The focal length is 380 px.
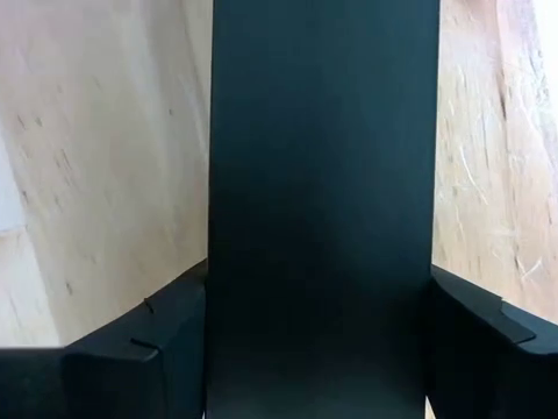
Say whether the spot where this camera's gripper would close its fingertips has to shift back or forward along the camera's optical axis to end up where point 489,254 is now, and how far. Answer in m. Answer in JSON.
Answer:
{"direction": "forward", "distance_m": 0.023}

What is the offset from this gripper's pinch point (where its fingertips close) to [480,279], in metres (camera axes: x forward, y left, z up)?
(0.023, -0.058, -0.006)

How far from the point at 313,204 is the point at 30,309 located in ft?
0.342

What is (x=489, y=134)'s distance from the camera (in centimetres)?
13.1

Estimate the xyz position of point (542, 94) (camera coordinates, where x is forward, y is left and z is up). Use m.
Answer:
(0.132, -0.094, 0.041)

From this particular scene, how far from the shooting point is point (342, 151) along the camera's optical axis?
81mm

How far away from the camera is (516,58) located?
0.131m

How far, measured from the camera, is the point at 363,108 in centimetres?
8.1

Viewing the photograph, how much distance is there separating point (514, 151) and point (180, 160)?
0.116 m

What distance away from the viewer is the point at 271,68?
0.080 metres

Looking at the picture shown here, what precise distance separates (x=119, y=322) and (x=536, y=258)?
5.42 inches

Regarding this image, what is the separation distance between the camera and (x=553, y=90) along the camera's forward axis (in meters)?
0.132

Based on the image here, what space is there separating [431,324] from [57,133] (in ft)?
0.407

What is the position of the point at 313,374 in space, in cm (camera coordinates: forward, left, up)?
(8.1, -0.7, -3.5)

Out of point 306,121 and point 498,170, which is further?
point 498,170

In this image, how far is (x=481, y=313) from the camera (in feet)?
0.225

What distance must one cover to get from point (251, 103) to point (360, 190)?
3.0 cm

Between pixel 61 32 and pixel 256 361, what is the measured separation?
0.119 m

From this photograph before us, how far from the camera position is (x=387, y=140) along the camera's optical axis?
8.1 cm

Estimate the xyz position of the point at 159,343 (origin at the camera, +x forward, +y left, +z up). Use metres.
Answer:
(0.060, 0.019, -0.021)

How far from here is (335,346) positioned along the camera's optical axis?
0.081 m

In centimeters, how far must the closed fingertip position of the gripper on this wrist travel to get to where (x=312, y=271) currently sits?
2.9

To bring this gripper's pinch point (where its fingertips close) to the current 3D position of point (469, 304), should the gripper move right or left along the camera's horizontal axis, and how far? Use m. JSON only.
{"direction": "right", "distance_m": 0.024}

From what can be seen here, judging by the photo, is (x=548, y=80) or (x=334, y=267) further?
(x=548, y=80)

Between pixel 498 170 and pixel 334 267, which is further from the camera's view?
pixel 498 170
